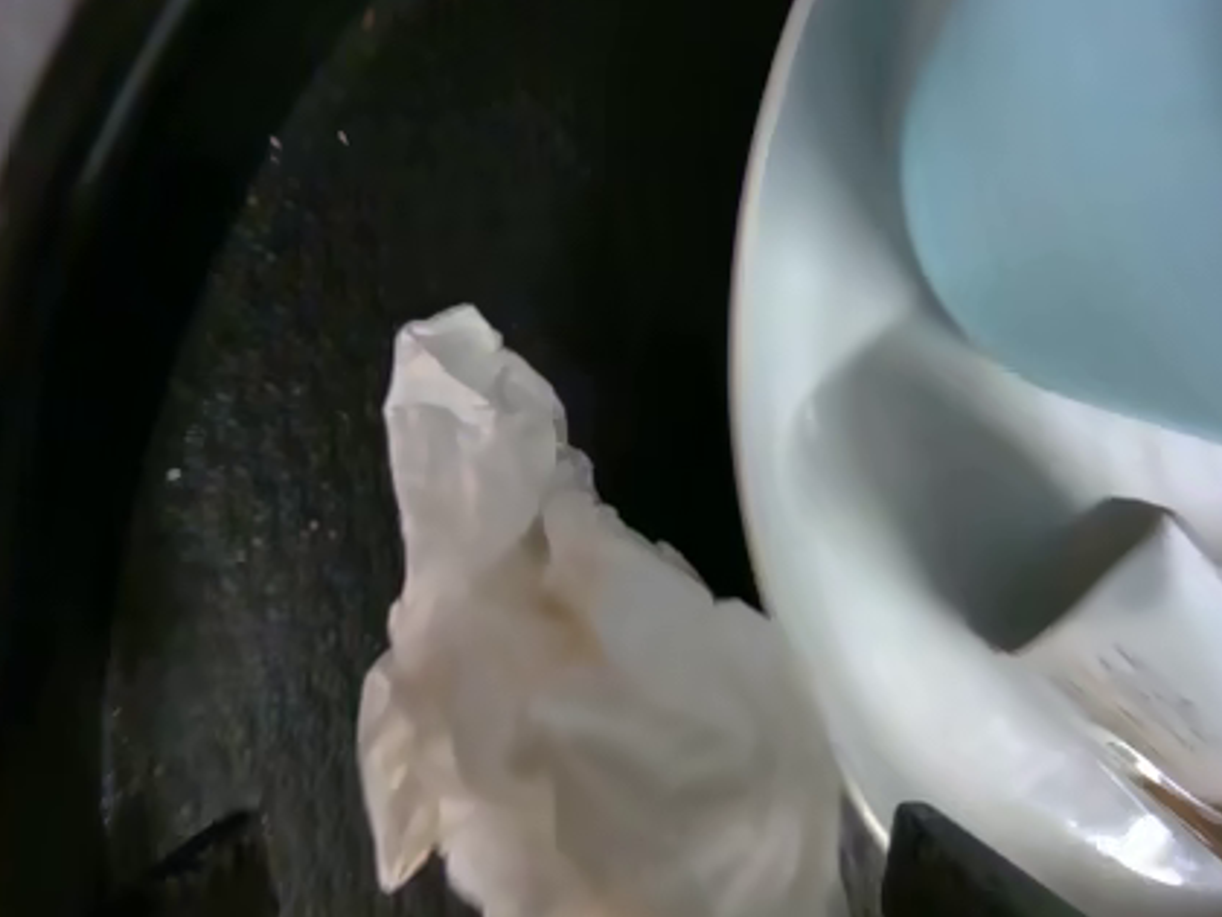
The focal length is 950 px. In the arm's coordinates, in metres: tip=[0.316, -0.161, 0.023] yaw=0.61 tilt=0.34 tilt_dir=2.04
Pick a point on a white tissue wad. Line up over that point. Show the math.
White tissue wad: at (560, 723)
Spot straight below the gripper: (577, 857)
Error right in the image ≈ -0.002 m
Error up in the image ≈ 0.016 m
Image right, in the arm's axes = (cos(yaw), sin(yaw)) = (cos(0.61), sin(0.61)) = (0.820, 0.573)
Image up, in the arm's axes = (-sin(yaw), cos(yaw)) = (-0.573, 0.820)
Move = error right * image right + error up * image up = -0.002 * (0.820, 0.573) + 0.016 * (-0.573, 0.820) = (-0.011, 0.012) m
Goal = tip + move = (0.316, -0.161) + (-0.011, 0.012) = (0.305, -0.149) m
Length of the move = sqrt((-0.011)^2 + 0.012^2) = 0.016 m
Already lined up (within 0.02 m)? 0.016 < 0.02, so yes
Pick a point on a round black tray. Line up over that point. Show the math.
Round black tray: at (237, 435)
Spot straight below the gripper: (577, 857)
Error right in the image ≈ -0.041 m
Error up in the image ≈ 0.041 m
Image right, in the arm's axes = (cos(yaw), sin(yaw)) = (cos(0.61), sin(0.61)) = (0.820, 0.573)
Image up, in the arm's axes = (-sin(yaw), cos(yaw)) = (-0.573, 0.820)
Move = error right * image right + error up * image up = -0.041 * (0.820, 0.573) + 0.041 * (-0.573, 0.820) = (-0.057, 0.010) m
Goal = tip + move = (0.316, -0.161) + (-0.057, 0.010) = (0.259, -0.151) m
Length of the move = sqrt((-0.057)^2 + 0.010^2) = 0.058 m
Already lined up (within 0.02 m)? 0.058 >= 0.02, so no
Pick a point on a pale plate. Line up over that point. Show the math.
Pale plate: at (877, 551)
Spot straight below the gripper: (577, 857)
Error right in the image ≈ 0.038 m
Error up in the image ≈ 0.027 m
Image right, in the arm's axes = (cos(yaw), sin(yaw)) = (cos(0.61), sin(0.61)) = (0.820, 0.573)
Image up, in the arm's axes = (-sin(yaw), cos(yaw)) = (-0.573, 0.820)
Move = error right * image right + error up * image up = 0.038 * (0.820, 0.573) + 0.027 * (-0.573, 0.820) = (0.016, 0.044) m
Goal = tip + move = (0.316, -0.161) + (0.016, 0.044) = (0.332, -0.117) m
Length of the move = sqrt(0.016^2 + 0.044^2) = 0.047 m
Already lined up (within 0.02 m)? 0.047 >= 0.02, so no
